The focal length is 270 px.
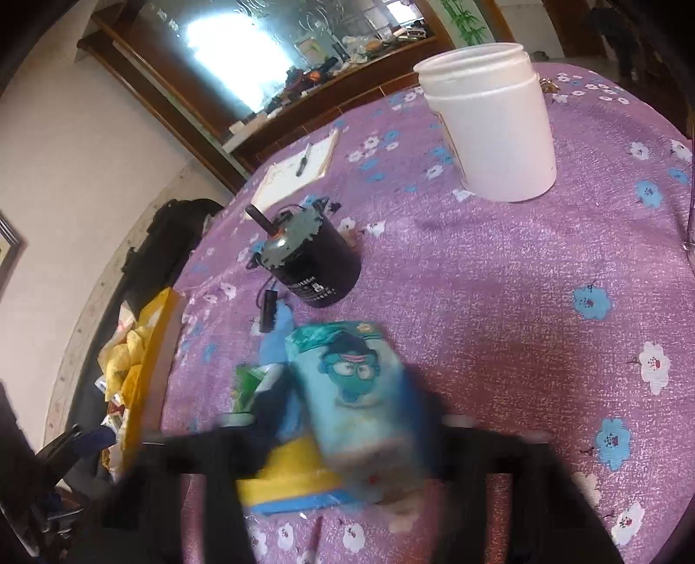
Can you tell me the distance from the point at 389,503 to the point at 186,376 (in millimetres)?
274

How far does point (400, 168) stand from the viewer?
26.7 cm

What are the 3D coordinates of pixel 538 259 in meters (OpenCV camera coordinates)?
(0.111, -0.023, 0.121)

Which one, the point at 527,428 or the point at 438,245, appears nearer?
the point at 527,428

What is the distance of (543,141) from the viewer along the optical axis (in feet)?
0.372

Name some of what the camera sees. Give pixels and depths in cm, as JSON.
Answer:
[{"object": "blue cartoon tissue pack", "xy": [352, 391], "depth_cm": 9.9}]

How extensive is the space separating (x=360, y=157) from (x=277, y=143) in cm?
106.9

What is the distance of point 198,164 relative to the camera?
5.066ft

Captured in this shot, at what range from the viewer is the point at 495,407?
0.331ft

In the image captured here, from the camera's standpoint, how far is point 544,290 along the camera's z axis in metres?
0.114

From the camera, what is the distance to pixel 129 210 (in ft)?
3.811

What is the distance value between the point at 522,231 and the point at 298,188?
0.337 m

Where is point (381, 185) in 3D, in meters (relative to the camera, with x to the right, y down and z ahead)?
(0.041, -0.121, 0.264)

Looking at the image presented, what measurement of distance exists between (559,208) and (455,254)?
3.43 inches

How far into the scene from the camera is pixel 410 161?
265 mm

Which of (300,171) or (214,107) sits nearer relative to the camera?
(300,171)

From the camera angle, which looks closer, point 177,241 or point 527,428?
point 527,428

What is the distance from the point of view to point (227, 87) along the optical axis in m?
1.076
